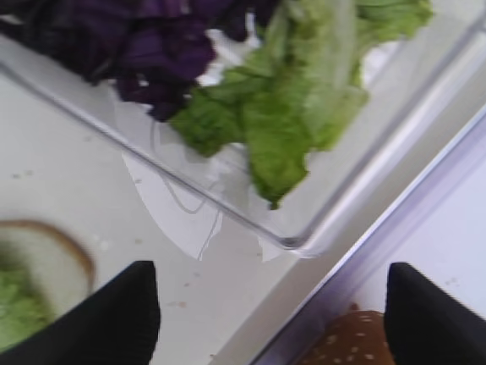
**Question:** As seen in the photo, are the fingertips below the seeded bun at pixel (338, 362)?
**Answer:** no

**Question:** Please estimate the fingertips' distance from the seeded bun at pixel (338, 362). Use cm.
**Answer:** around 8.9 cm

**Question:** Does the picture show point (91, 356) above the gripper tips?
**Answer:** no

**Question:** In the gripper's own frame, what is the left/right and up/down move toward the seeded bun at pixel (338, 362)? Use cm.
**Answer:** right: 3.0 cm, down: 7.1 cm

